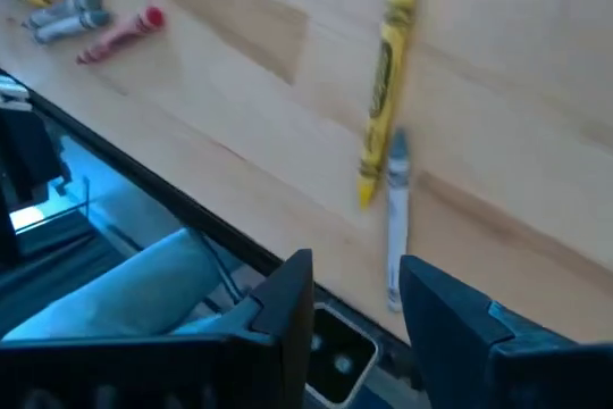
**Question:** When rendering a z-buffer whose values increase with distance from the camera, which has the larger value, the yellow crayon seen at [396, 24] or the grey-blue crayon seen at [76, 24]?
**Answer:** The grey-blue crayon

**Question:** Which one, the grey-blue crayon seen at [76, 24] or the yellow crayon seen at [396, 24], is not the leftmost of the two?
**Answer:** The yellow crayon

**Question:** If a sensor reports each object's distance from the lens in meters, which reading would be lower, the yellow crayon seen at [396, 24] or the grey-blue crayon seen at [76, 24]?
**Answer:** The yellow crayon

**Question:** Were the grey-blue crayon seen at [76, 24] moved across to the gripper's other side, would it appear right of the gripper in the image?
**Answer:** Yes

